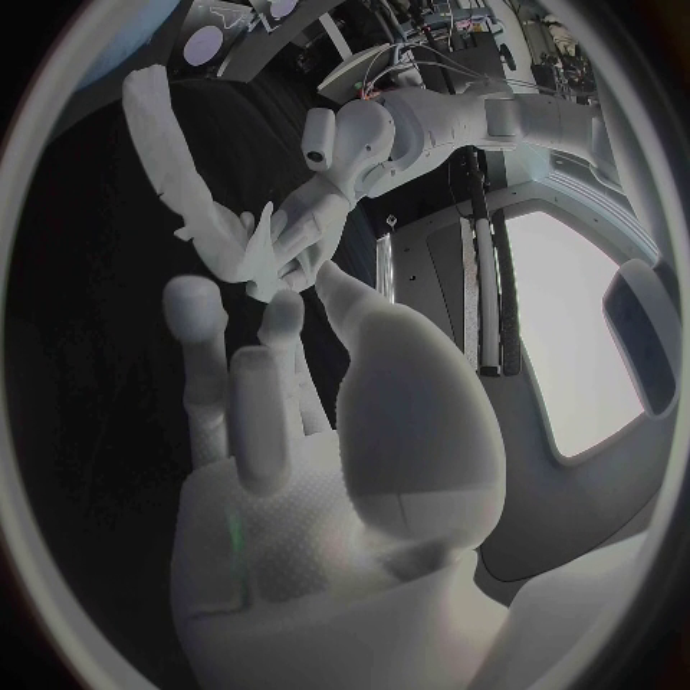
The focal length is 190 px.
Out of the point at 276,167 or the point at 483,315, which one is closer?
the point at 483,315

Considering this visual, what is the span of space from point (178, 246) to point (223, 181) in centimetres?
33.4

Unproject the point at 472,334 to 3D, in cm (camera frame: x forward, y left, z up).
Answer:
(39.0, -30.8, 1.8)

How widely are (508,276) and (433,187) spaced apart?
229.3 cm

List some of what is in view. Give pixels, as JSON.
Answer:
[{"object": "mask", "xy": [160, 144]}]

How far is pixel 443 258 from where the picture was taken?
1.712 m

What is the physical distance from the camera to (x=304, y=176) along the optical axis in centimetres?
113.1

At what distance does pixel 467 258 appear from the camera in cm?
42.9

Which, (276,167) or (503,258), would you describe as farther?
(276,167)

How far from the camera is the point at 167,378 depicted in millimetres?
379

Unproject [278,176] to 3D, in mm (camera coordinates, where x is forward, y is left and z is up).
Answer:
(904, 344, 754)

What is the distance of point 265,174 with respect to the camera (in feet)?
2.681

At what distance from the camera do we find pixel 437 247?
1.817 meters

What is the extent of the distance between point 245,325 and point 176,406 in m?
0.311

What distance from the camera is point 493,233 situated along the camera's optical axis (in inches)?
15.56

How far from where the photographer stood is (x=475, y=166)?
42.6 cm

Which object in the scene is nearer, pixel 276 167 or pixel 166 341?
pixel 166 341

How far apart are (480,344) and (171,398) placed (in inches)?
30.03
